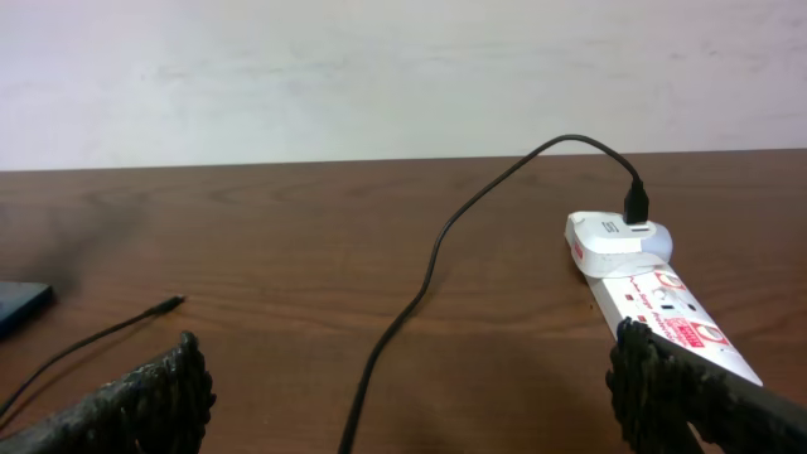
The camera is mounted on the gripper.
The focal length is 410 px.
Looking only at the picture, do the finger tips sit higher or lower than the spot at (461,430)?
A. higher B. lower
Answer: A. higher
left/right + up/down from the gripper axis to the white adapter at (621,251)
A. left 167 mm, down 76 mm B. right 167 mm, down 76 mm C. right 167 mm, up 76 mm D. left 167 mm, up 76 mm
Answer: B. right 167 mm, down 76 mm
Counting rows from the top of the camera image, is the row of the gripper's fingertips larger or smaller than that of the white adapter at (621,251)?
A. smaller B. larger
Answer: B. larger
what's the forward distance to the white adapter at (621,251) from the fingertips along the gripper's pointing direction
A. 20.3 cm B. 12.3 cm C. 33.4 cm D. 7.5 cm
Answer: A. 20.3 cm
